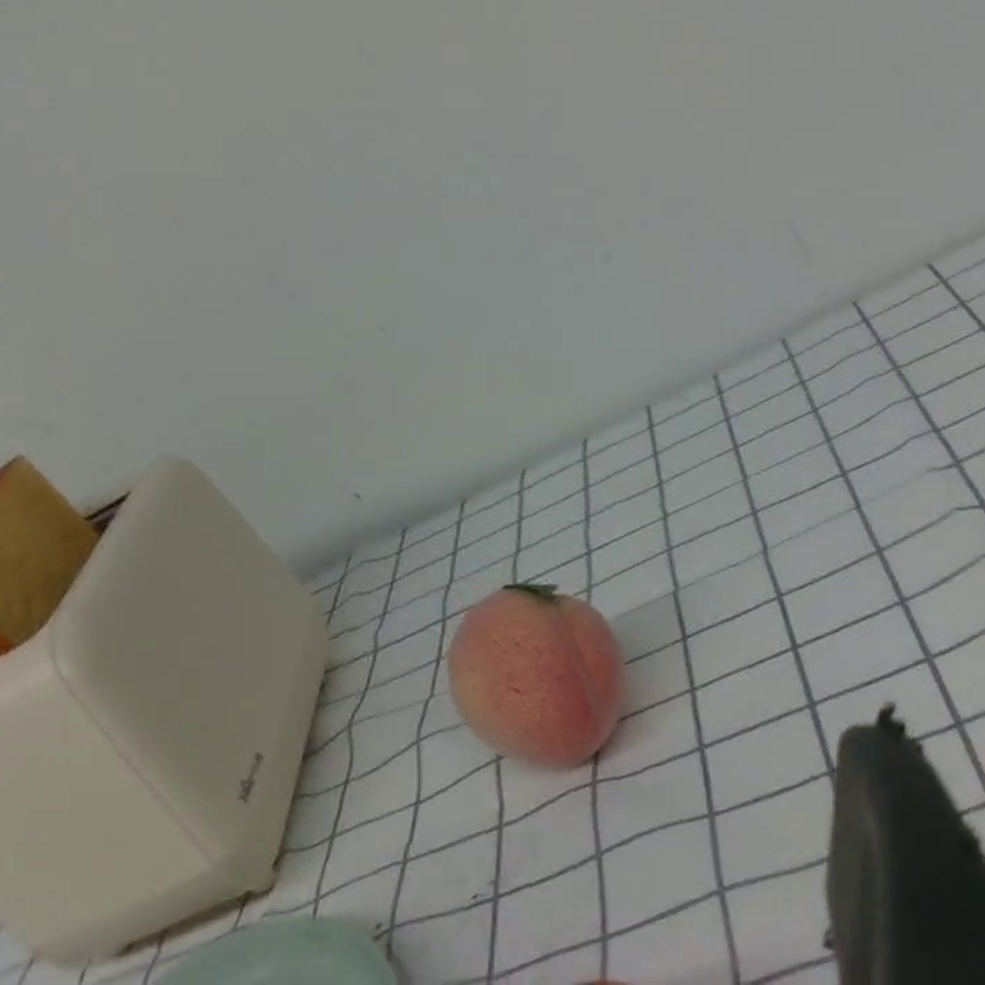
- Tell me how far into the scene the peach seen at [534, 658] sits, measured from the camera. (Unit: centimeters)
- 49.3 cm
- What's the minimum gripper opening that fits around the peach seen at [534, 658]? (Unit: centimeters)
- 7.5 cm
